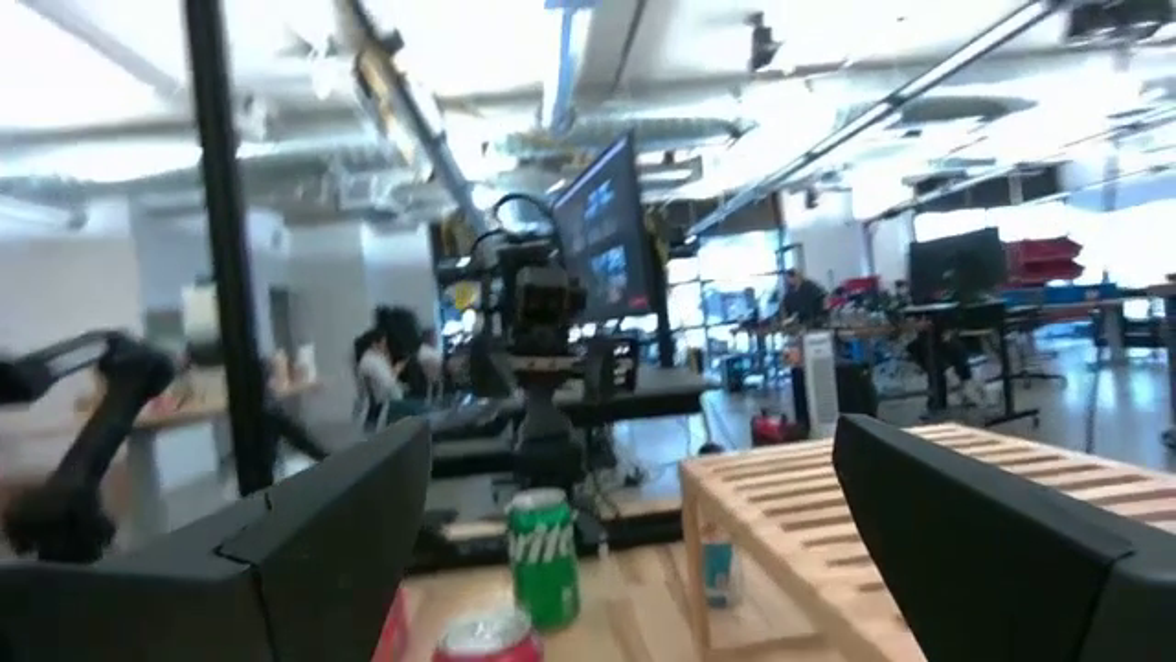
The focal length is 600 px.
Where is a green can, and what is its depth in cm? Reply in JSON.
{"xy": [541, 539], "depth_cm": 56.2}
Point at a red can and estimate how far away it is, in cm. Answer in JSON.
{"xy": [508, 635], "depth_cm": 33.5}
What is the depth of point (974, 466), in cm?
8.1
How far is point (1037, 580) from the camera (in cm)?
6.5
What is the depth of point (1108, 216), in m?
4.968
